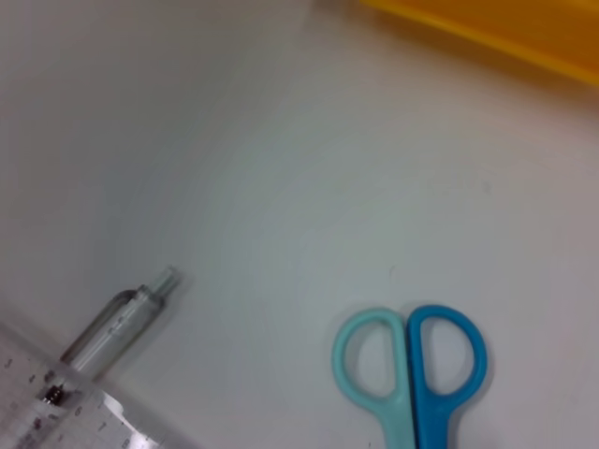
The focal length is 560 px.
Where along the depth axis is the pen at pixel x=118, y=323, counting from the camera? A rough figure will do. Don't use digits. Twenty centimetres.
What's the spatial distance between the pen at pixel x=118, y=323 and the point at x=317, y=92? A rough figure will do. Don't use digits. Twelve centimetres.
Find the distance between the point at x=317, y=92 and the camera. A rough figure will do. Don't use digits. Twenty-three centimetres.
